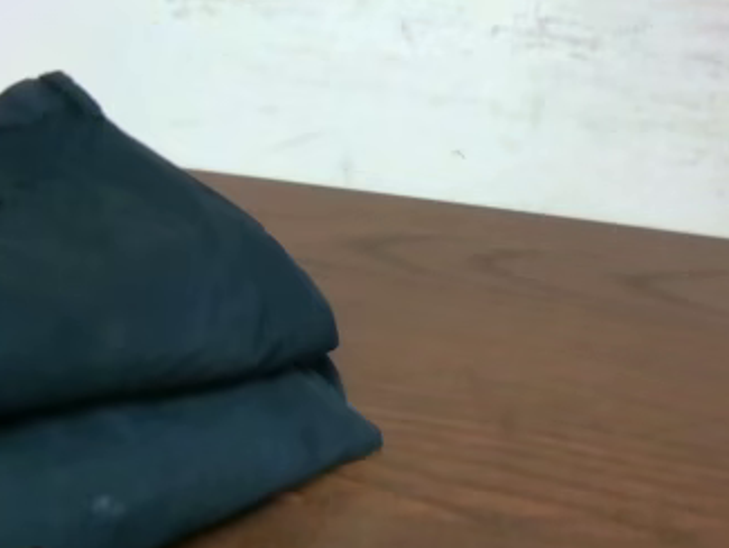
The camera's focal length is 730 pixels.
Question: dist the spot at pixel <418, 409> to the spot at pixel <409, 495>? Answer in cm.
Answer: 6.1 centimeters

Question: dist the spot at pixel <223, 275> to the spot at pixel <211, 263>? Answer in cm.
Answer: 0.6 centimeters

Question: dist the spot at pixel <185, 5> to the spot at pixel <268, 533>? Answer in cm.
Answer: 41.8 centimeters

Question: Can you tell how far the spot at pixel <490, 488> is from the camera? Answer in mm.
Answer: 332 millimeters

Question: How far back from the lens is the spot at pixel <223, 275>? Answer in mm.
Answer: 300 millimeters

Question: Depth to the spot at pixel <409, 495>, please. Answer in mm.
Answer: 324 millimeters

